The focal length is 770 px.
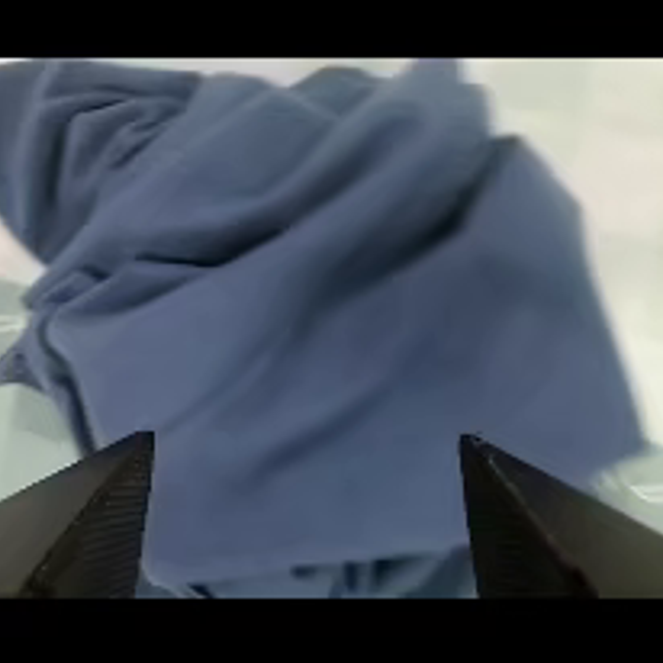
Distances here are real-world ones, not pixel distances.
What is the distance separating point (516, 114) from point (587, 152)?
3.3 cm

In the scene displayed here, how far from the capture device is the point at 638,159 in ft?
1.049

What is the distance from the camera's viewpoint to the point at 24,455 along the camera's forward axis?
0.323 meters

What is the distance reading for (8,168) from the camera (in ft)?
1.000

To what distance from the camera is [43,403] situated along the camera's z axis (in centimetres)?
32.2

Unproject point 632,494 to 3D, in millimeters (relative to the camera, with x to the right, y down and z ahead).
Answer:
(124, 67, 321)

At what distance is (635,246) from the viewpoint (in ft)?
1.051

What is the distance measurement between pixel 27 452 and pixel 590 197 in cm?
25.7

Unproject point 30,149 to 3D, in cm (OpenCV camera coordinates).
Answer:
(-11.5, -7.0, 29.5)

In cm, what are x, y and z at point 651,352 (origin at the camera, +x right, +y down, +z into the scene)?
(13.2, 0.9, 32.0)

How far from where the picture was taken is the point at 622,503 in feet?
1.055

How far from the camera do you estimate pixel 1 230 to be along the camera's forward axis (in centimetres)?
31.8

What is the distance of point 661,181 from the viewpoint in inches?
12.59

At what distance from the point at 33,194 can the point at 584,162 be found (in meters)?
0.220

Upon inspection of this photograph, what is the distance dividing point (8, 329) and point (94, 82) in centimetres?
10.7

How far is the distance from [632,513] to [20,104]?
29.7 centimetres

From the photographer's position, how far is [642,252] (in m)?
0.320
